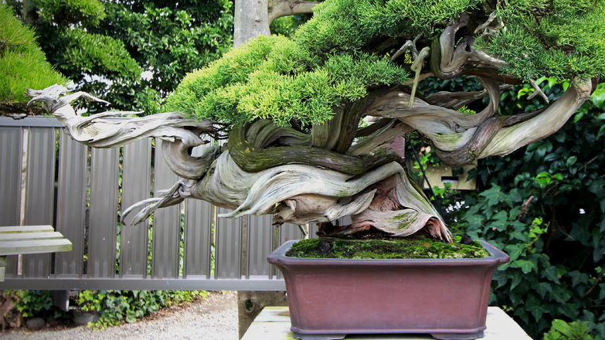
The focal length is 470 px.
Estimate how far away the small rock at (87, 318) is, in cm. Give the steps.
Edge pixels: (72, 317), (99, 318)
Physical size ≈ 17.1 cm
Size in pixels = √((99 − 72)² + (318 − 317)²) = 27 px
Depth = focal length × physical size ÷ size in pixels = 470 × 17.1 ÷ 27 = 297.7 cm
